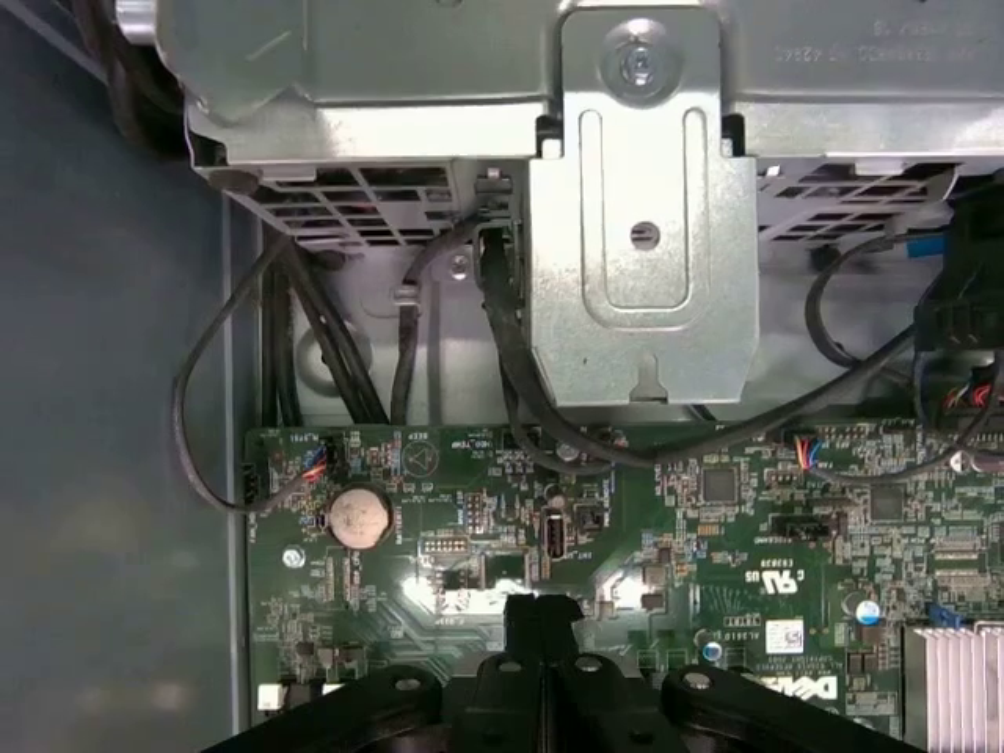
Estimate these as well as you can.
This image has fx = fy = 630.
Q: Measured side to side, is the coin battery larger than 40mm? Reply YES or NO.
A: NO.
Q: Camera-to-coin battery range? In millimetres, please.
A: 207
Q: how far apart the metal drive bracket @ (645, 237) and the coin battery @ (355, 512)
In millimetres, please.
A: 131
